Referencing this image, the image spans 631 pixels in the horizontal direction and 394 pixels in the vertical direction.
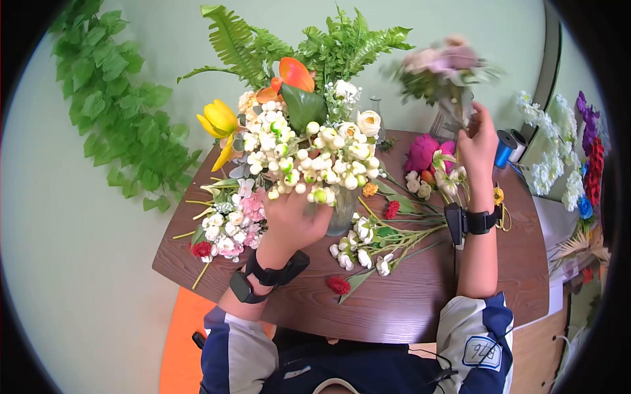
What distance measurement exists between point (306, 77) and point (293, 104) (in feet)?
0.127

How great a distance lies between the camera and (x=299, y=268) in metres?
0.312

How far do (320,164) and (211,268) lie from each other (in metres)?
0.422

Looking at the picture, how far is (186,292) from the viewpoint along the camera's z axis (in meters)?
0.767

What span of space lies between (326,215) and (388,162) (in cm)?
37.6

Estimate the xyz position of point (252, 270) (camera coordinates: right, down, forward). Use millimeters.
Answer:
(-81, 101, 276)

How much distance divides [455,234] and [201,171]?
2.465 feet

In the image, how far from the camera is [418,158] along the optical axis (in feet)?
1.418

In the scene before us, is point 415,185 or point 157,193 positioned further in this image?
point 157,193

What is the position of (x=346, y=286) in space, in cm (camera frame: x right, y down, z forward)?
(6.9, 15.3, 33.5)

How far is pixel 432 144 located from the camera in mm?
432

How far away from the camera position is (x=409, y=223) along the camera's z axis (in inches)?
16.10

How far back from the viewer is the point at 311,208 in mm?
234

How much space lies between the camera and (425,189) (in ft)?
1.342

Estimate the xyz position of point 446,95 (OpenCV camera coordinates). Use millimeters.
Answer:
(216, -164, 227)

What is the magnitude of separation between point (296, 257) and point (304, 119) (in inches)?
8.58

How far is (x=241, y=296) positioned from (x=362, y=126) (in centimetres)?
28.4

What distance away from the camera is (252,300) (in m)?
0.280

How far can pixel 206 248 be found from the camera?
0.375m
